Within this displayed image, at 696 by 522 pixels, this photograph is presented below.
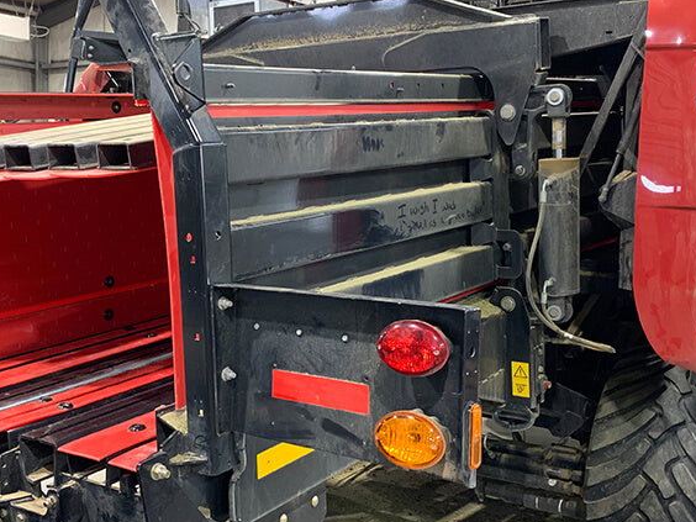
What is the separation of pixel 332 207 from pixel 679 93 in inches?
39.8

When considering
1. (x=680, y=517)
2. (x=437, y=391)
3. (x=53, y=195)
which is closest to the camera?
(x=437, y=391)

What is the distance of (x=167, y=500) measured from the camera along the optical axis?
6.55 ft

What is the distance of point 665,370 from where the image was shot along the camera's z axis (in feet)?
9.86

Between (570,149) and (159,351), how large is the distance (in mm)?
1687

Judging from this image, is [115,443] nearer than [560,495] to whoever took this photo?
Yes

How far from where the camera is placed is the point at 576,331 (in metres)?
3.11

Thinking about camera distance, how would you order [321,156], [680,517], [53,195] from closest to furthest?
[321,156]
[680,517]
[53,195]

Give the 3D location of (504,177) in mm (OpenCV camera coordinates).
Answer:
(468, -252, 2838)

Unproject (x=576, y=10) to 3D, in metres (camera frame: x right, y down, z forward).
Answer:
(0.73, -0.80, 3.04)

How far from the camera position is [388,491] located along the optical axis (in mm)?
4473

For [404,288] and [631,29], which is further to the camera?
[631,29]

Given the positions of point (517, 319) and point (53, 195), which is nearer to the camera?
point (517, 319)

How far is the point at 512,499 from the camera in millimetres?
3370

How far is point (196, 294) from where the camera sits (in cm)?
190

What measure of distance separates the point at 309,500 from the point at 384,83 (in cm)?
110

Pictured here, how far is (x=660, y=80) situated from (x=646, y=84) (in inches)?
1.8

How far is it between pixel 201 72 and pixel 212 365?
1.97 feet

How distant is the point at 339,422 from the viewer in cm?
188

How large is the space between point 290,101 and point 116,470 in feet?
3.21

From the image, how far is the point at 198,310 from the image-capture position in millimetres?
1910

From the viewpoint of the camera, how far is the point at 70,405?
2819 millimetres

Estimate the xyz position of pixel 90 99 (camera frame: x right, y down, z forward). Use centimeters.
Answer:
(-101, -63, 366)
